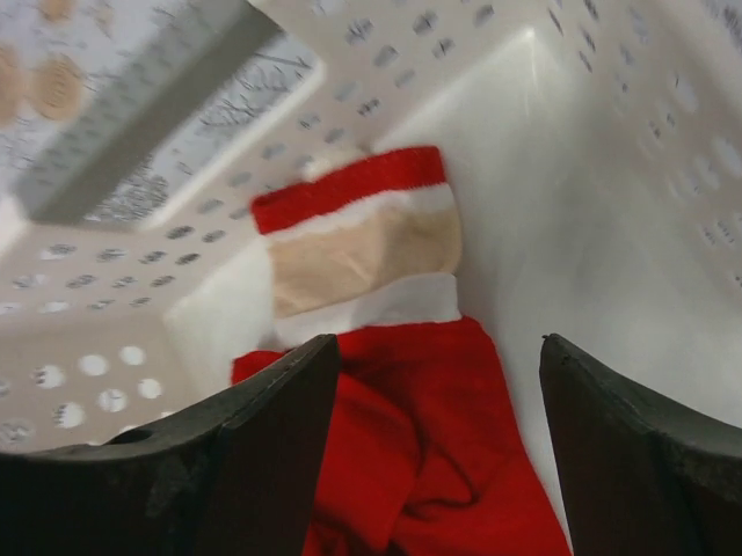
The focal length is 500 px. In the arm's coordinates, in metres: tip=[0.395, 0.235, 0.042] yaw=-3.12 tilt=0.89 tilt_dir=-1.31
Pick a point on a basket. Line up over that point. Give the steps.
Basket: pixel (664, 246)
Going straight down, the gripper lands at: (454, 337)
Error right in the image ≈ 0.067 m
Error up in the image ≈ 0.030 m
Image right, in the arm's axes = (cos(yaw), sin(yaw)) = (cos(-3.12), sin(-3.12)) = (-1.000, -0.022)
Image up, in the arm's axes = (-sin(yaw), cos(yaw)) = (0.022, -1.000)
Move = error right · image right + error up · image up = 0.067 · (-1.000, -0.022) + 0.030 · (0.022, -1.000) = (-0.066, -0.031) m
Goal = tip + move = (0.395, 0.235) + (-0.066, -0.031) = (0.329, 0.204) m
Distance to move = √((-0.066)² + (-0.031)²) = 0.073 m
Lined up before the move (within 0.02 m)? 0.073 ≥ 0.02, so no
